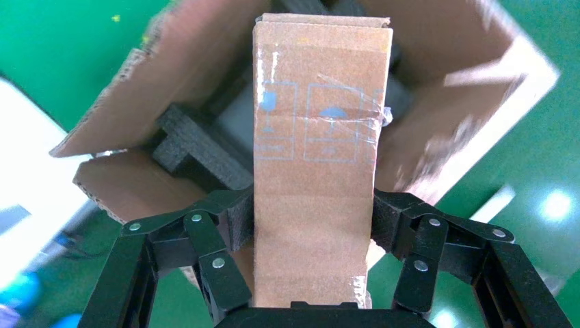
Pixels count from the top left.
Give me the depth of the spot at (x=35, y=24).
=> About 45.0 centimeters.
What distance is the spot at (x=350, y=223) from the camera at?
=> About 13.1 centimeters.
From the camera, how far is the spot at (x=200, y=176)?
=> About 48.7 centimeters.
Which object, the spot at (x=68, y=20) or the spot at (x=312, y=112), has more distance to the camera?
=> The spot at (x=68, y=20).
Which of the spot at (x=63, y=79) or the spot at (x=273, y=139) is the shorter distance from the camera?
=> The spot at (x=273, y=139).
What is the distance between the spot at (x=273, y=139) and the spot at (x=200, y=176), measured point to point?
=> About 39.2 centimeters.
